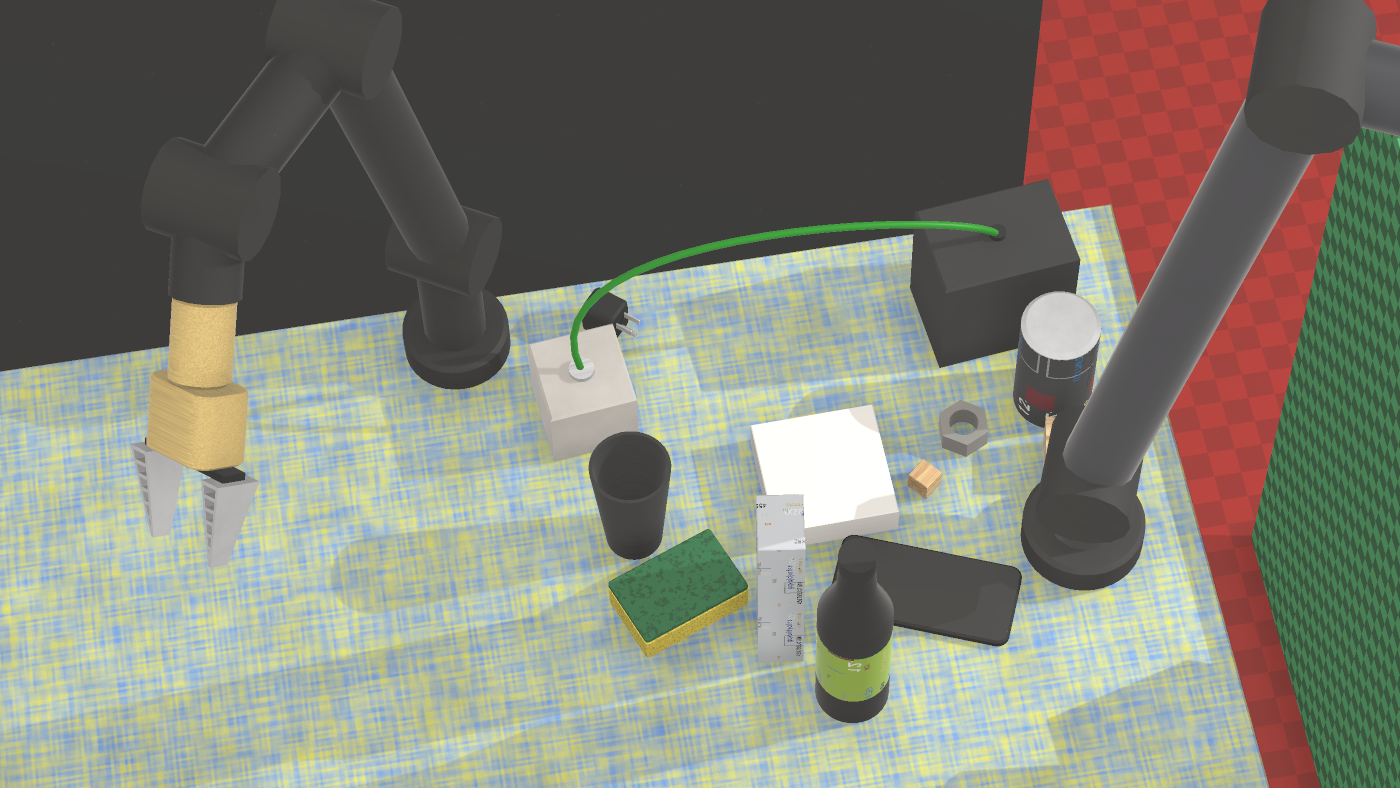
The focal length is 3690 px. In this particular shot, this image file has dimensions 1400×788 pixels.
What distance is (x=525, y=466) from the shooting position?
3.108 meters

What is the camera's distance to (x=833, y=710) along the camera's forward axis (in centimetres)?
297.2

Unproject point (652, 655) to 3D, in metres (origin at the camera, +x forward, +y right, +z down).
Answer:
(3.012, -0.039, 0.213)

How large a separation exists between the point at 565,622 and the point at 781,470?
22.0 centimetres

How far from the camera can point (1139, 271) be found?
13.221 feet

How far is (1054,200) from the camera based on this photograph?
3.089m

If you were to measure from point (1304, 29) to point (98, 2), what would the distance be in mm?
1236

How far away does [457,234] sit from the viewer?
296.6cm

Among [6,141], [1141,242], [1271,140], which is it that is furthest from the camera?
[1141,242]

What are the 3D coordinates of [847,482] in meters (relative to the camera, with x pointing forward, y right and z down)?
(3.060, 0.122, 0.073)

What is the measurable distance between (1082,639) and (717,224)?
0.837 m

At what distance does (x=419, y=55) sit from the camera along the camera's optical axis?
3.382 m

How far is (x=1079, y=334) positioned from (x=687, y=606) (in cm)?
39.1

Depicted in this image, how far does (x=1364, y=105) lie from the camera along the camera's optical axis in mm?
2437

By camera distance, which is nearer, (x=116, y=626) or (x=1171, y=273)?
(x=1171, y=273)

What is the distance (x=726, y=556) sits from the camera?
3.023 metres

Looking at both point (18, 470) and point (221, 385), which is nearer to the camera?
point (221, 385)
